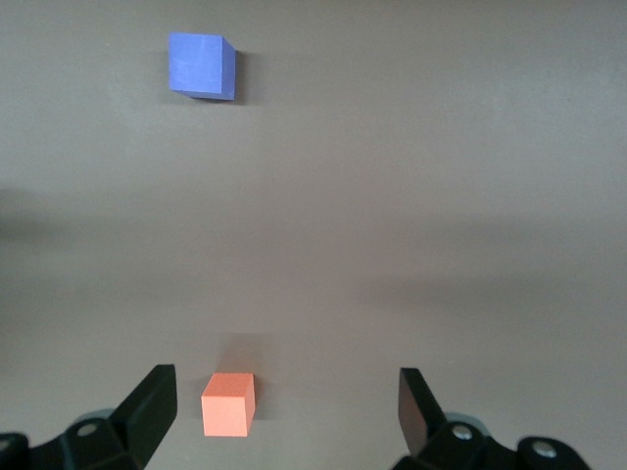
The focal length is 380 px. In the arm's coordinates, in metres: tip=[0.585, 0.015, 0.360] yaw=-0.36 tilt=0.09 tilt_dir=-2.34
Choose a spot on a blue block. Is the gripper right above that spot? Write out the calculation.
Blue block: at (201, 58)
Going straight down, the gripper lands at: (314, 228)
Gap right in the picture ~ -0.120 m
Gap up in the picture ~ 0.204 m
Picture right, in the arm's axes = (cos(yaw), sin(yaw)) = (cos(-0.36), sin(-0.36)) = (0.936, -0.352)
Picture up, in the arm's axes = (-sin(yaw), cos(yaw)) = (0.352, 0.936)
Move = gap right * picture right + gap up * picture up = -0.120 * (0.936, -0.352) + 0.204 * (0.352, 0.936) = (-0.041, 0.233) m
Target = tip + move = (0.585, 0.015) + (-0.041, 0.233) = (0.544, 0.248) m
Distance to move = sqrt((-0.041)**2 + 0.233**2) = 0.237 m
Lined up (within 0.02 m)? 0.237 >= 0.02, so no
